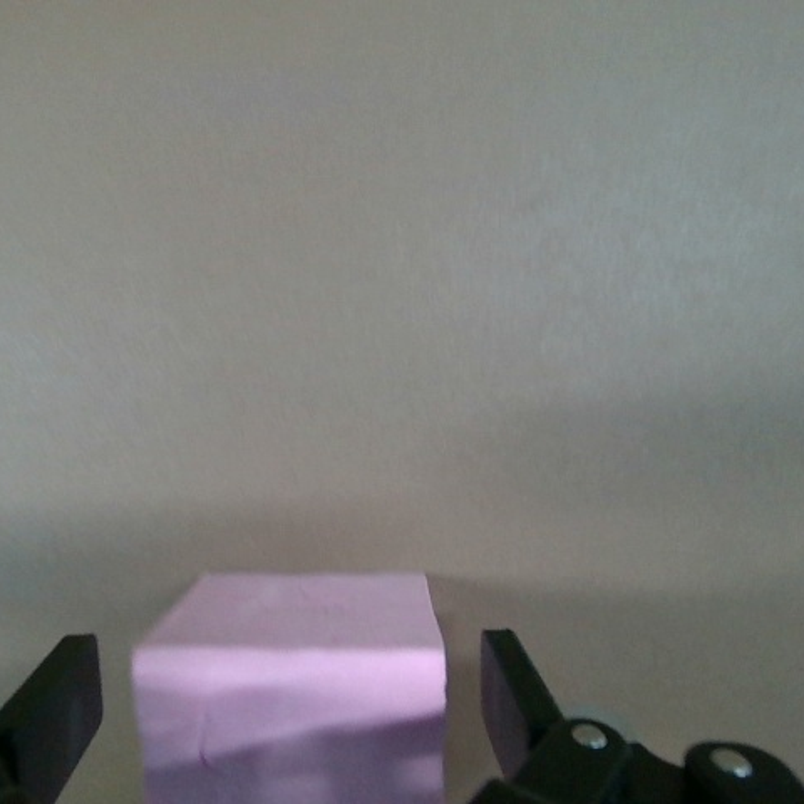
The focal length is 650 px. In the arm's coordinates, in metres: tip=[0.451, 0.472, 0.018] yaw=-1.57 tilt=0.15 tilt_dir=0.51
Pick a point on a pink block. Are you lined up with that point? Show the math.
Pink block: at (288, 687)
Where the gripper would land: (292, 640)
Offset right in the picture ≈ 0.004 m
Offset up in the picture ≈ 0.004 m
Picture right, in the arm's axes = (cos(yaw), sin(yaw)) = (cos(-1.57), sin(-1.57)) = (0.001, -1.000)
Picture up, in the arm's axes = (-sin(yaw), cos(yaw)) = (1.000, 0.001)
Move = offset right × picture right + offset up × picture up = 0.004 × (0.001, -1.000) + 0.004 × (1.000, 0.001) = (0.004, -0.004) m
Target = tip + move = (0.451, 0.472) + (0.004, -0.004) = (0.455, 0.468) m
Length of the move = √(0.004² + (-0.004)²) = 0.006 m
Lined up (within 0.02 m)? 0.006 < 0.02, so yes
